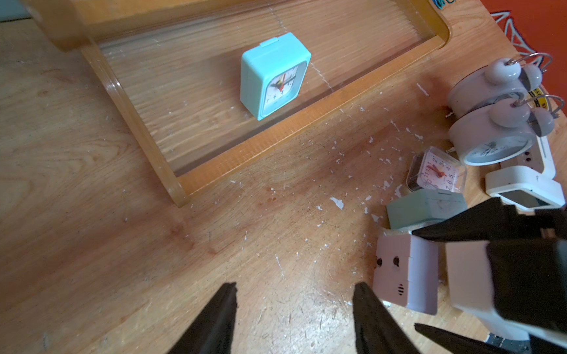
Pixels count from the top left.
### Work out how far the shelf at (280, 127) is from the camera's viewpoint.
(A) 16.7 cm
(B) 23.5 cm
(B)

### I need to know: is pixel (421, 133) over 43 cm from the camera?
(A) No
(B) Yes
(A)

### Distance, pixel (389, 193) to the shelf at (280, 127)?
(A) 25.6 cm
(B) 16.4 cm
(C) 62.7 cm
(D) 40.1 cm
(B)

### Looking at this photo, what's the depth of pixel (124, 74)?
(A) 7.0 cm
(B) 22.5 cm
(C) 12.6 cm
(B)

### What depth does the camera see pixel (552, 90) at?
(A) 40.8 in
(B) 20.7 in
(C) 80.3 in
(B)

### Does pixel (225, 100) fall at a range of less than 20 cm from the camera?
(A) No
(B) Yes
(A)

